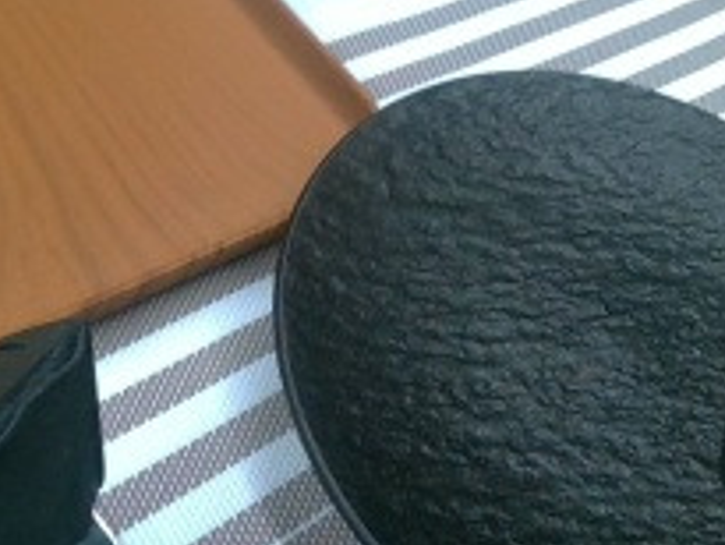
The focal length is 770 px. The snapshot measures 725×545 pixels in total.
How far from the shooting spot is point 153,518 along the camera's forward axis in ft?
0.604

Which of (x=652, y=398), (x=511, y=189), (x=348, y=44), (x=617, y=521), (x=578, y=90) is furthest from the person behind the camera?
(x=348, y=44)

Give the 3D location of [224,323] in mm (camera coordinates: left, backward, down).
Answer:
(40, -219, 15)

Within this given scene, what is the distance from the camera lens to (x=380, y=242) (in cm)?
22.7

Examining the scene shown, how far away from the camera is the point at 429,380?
0.207 m

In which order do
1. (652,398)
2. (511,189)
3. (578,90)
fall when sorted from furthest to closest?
1. (578,90)
2. (511,189)
3. (652,398)

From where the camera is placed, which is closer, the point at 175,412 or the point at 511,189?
the point at 175,412

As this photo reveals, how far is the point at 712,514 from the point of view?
20.0 centimetres

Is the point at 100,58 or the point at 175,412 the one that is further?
the point at 100,58

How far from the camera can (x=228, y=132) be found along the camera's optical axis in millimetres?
258

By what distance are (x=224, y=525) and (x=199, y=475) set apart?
14 millimetres

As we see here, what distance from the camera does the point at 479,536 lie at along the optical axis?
0.182 meters

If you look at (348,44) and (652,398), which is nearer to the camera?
(652,398)

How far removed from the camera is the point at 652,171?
0.268 m

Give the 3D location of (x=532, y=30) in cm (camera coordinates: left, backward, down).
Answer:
(-7.0, -32.7, -10.1)

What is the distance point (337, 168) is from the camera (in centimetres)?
23.0

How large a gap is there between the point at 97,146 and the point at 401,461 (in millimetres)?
140

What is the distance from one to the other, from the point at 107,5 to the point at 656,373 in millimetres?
228

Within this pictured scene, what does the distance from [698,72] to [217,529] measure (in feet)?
0.890

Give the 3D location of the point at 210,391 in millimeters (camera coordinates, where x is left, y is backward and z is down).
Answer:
(41, -207, 32)

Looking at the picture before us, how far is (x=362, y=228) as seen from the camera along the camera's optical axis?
0.740 feet

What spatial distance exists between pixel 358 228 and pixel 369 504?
8.3cm
